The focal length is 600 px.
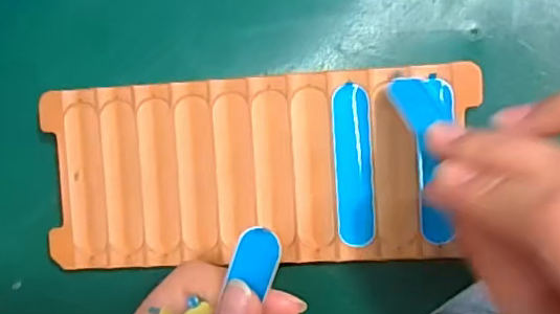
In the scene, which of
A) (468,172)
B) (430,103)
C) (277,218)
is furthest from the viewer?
(277,218)

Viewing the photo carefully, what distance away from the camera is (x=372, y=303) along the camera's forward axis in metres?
0.256

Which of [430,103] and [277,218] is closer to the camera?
[430,103]

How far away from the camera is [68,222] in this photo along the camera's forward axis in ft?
0.832

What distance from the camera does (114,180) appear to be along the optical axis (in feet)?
0.823

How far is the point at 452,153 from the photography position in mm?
187

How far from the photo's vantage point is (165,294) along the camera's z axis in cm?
20.8

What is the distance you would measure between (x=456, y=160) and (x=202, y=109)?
107 millimetres

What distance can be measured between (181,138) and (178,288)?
0.066m

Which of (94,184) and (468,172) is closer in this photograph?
(468,172)

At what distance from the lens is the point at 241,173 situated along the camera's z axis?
244 mm

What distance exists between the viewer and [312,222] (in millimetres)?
241

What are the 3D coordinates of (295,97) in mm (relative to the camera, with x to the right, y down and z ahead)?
(6, -23, 239)

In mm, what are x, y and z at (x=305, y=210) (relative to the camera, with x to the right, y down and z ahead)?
(10, 22, 241)

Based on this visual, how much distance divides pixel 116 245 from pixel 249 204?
0.194ft

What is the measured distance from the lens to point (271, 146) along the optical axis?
242mm

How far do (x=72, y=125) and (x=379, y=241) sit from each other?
135 millimetres

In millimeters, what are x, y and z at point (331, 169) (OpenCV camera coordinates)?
(20, 5, 238)

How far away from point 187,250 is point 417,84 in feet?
0.372

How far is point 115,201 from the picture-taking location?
252 millimetres

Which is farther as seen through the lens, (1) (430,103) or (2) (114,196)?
(2) (114,196)

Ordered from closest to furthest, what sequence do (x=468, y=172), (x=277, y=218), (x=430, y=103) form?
(x=468, y=172) → (x=430, y=103) → (x=277, y=218)

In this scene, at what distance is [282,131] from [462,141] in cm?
7.8
